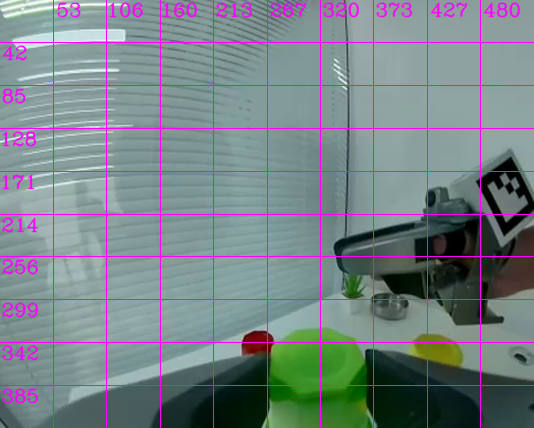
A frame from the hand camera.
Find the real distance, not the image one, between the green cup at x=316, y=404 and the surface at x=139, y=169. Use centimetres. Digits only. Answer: 44.8
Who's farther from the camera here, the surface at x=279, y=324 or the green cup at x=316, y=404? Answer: surface at x=279, y=324
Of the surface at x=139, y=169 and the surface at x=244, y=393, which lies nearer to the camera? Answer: surface at x=244, y=393
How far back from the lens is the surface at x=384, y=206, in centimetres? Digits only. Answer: 56.0
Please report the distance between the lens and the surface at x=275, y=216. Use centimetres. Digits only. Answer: 54.1
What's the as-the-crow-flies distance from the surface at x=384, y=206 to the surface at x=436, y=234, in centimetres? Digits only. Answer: 50.4
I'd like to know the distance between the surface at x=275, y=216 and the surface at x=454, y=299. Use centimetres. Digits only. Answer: 45.3
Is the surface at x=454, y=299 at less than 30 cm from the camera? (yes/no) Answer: Yes
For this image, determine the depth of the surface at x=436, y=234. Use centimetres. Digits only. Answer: 11.7
